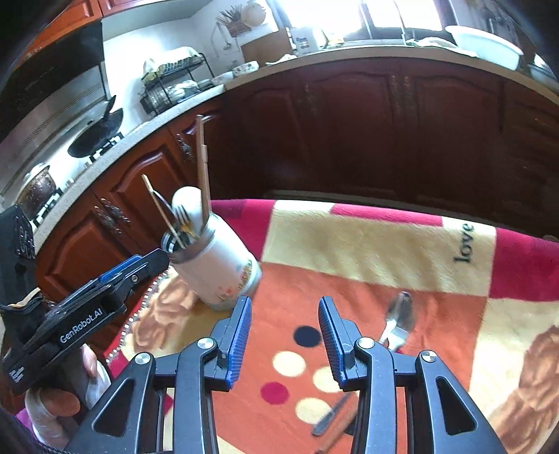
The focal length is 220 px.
The range from the camera to the fork located at x=180, y=213 is 0.26m.
Between the dark handle located at x=325, y=423 and the blurred metal utensil located at x=398, y=321, the one lying at greater depth is the blurred metal utensil.
The estimated depth of the jar located at x=217, y=265 from the camera is 0.25m.
The camera sees the surface at x=285, y=329 at a depth of 0.26m.
The surface at x=245, y=194 appears at a camera distance of 1.19m.
By my estimate, the surface at x=385, y=342 is 0.20m from the camera.
